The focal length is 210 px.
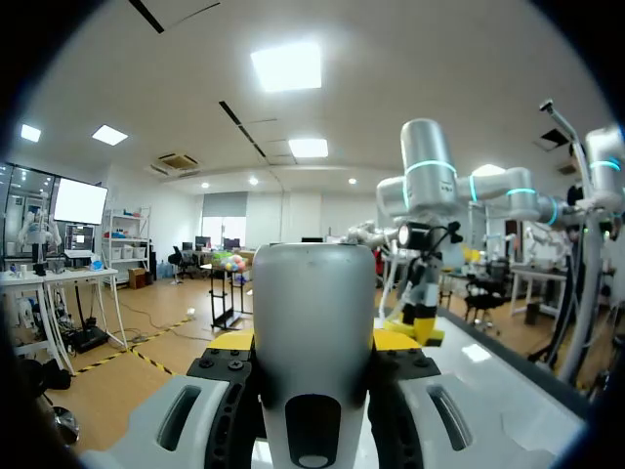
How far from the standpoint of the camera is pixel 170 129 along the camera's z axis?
2092 millimetres

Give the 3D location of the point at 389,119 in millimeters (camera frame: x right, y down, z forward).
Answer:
(936, -1590, 2245)

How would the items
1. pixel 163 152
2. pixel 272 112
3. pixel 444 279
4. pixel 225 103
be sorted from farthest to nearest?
pixel 163 152 → pixel 444 279 → pixel 272 112 → pixel 225 103

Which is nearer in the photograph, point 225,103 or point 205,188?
point 225,103

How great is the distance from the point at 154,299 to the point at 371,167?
4.785 metres

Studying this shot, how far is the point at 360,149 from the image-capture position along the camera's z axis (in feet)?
10.584

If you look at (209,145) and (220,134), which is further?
(209,145)

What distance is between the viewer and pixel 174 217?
15.134ft

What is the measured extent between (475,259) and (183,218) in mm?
7609

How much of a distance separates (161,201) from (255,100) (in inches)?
155.65

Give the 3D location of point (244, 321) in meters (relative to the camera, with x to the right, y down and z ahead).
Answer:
(-0.937, 1.036, 2.416)

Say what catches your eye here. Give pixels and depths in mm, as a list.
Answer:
- probe (312, 304): 68 mm

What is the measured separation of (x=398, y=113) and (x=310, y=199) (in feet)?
10.560

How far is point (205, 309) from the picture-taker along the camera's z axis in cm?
266.6

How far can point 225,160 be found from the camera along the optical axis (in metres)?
3.615

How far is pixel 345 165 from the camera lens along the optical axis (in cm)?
398.6

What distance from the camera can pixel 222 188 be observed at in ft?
16.324

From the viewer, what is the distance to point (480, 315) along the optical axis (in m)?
2.130
